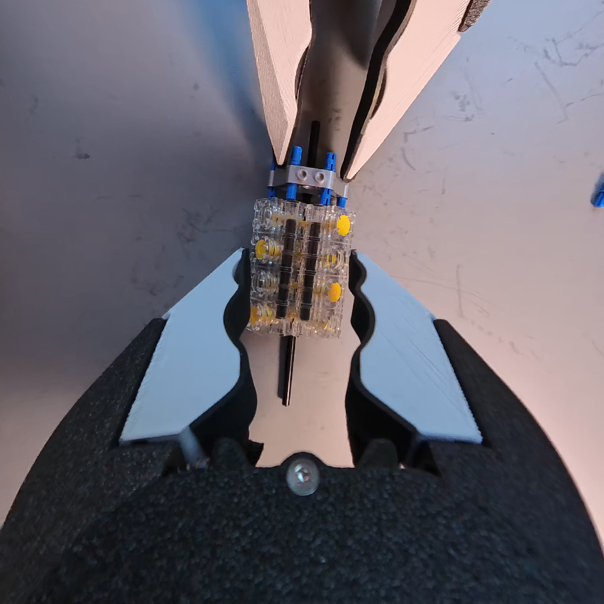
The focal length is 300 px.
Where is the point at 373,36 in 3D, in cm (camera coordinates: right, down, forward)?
(3.7, -14.0, 14.7)

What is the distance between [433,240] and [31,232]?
8.51 inches

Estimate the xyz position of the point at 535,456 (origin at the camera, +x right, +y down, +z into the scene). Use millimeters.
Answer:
(46, 30, 61)

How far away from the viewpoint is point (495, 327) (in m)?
0.174

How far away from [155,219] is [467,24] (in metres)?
0.157

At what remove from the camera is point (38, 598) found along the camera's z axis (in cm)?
4.2

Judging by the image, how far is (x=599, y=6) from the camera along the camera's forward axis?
0.149 metres

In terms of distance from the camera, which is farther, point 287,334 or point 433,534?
point 287,334

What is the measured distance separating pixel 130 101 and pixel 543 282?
24.6cm

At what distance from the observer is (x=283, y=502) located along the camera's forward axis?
51mm

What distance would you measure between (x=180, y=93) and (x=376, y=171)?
110 mm

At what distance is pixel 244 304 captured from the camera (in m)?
0.108

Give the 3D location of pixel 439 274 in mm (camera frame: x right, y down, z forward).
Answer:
(78, -17, 168)

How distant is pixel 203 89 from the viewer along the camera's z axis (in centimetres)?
14.8

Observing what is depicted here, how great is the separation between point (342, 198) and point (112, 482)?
0.137 meters

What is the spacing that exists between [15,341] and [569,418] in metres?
0.320

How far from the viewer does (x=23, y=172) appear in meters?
0.151

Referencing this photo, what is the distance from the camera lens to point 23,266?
0.519ft

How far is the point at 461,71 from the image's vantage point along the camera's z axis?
0.152 m

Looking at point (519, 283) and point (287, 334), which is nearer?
point (287, 334)

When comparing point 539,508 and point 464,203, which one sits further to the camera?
point 464,203
